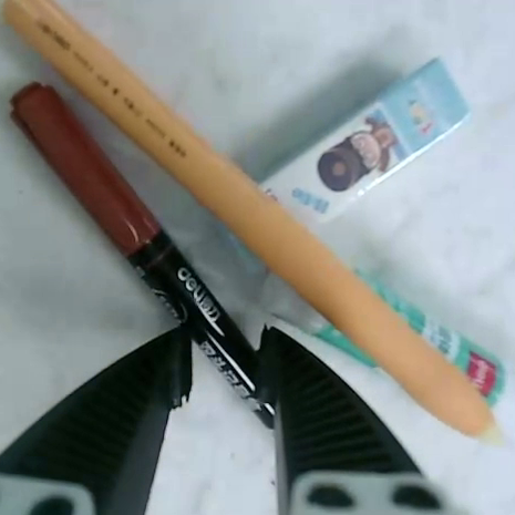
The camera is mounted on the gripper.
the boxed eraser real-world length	0.04m
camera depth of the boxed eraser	0.11m
